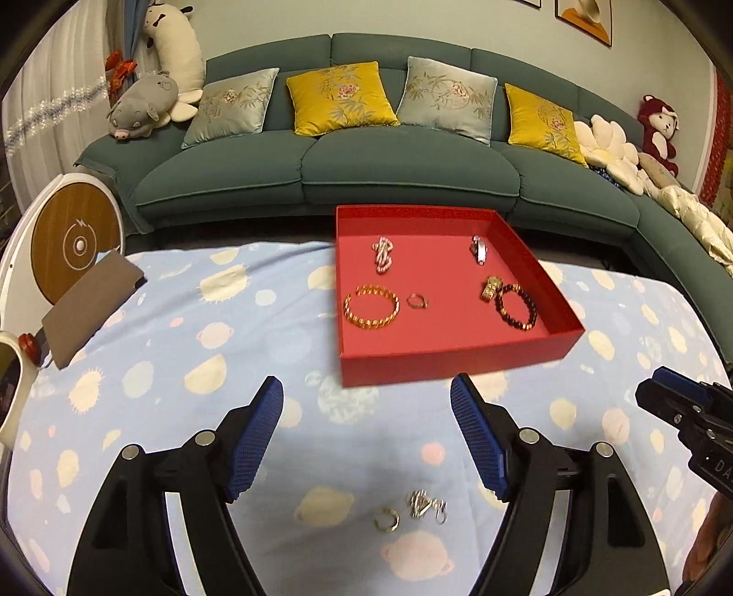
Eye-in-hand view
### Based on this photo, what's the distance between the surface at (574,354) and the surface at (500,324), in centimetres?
10.1 cm

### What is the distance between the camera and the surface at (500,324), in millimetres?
292 mm

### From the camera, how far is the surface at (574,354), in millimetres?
262 mm

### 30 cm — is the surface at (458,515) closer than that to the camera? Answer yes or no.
yes

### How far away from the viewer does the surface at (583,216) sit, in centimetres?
77.8 cm

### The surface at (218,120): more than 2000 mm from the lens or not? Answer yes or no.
no

